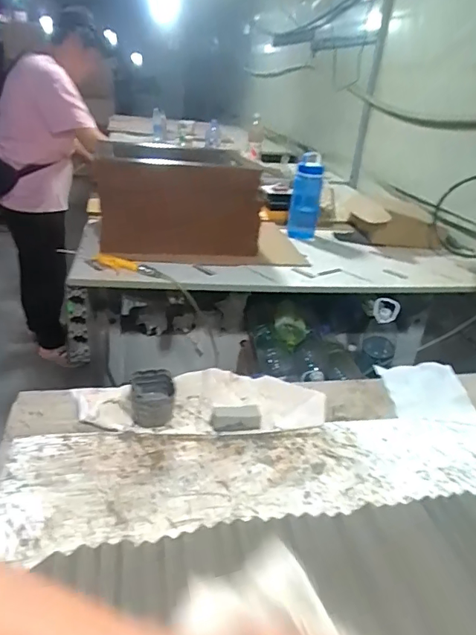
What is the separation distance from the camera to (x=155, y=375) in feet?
2.33

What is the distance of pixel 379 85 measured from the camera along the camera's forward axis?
219.1 centimetres

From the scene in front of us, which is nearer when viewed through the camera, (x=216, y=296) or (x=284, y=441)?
(x=284, y=441)

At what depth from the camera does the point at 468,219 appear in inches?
61.72

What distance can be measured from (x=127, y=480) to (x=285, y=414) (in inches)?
10.35

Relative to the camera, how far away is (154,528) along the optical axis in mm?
546

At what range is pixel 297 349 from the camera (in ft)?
5.37

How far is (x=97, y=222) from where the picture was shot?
189.8 cm

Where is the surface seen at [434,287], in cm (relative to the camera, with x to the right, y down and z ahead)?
(59.9, -9.2, 142.7)

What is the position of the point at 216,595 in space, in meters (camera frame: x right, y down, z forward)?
(-0.019, 0.237, 0.399)

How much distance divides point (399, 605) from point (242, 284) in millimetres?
1040

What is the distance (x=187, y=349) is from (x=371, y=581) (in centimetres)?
142.5

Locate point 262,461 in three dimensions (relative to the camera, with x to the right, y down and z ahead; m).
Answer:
(0.035, 0.202, 0.657)

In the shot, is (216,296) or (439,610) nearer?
(439,610)

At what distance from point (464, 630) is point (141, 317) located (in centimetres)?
144.0

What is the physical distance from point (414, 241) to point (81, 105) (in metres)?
1.88

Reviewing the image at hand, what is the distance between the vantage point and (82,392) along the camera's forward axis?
75.7 centimetres

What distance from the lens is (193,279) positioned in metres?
1.33

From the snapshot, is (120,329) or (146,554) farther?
(120,329)

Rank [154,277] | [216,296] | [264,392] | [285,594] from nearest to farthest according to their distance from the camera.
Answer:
[285,594], [264,392], [154,277], [216,296]

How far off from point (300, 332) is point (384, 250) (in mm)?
454

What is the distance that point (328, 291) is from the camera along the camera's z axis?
144.6cm

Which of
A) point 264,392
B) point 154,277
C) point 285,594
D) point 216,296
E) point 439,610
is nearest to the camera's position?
point 285,594
